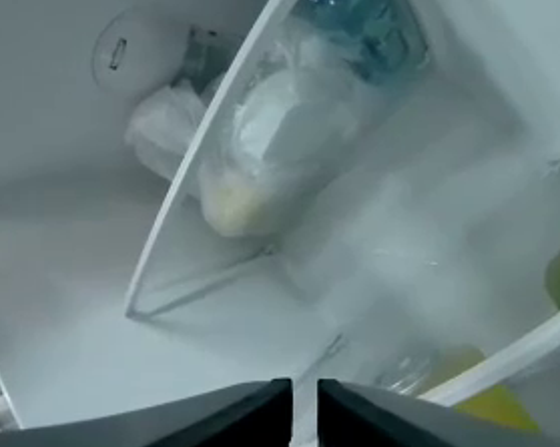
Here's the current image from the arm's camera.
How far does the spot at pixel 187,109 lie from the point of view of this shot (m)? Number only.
0.332
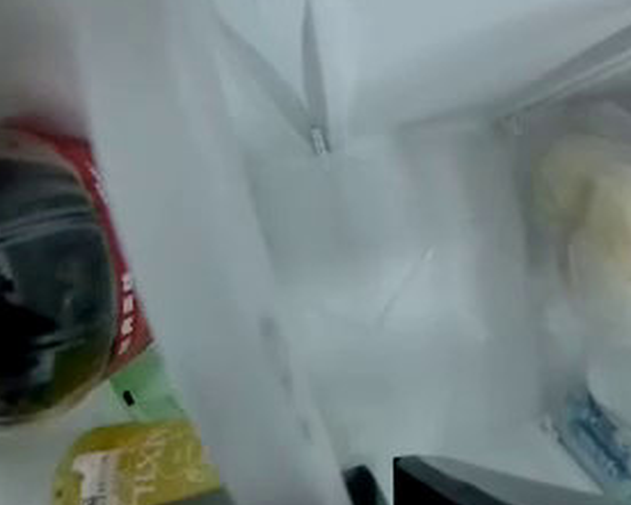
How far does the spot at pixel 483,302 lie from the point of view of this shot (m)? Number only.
0.350
